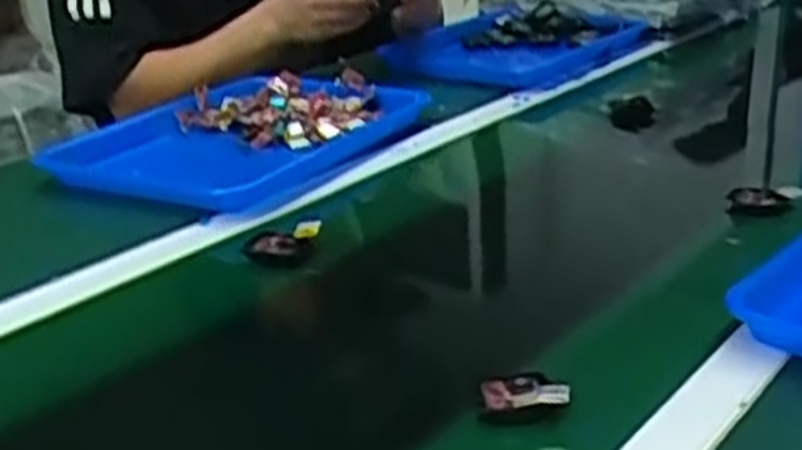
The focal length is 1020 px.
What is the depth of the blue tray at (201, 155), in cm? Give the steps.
Opposite edges: (33, 163), (429, 97)
Real size ≈ 39.9 cm
Apparent size = √((429 - 33)² + (163 - 97)²) = 401 px
Distance from the camera = focal length · real size / apparent size = 1020 · 39.9 / 401 = 101.5 cm
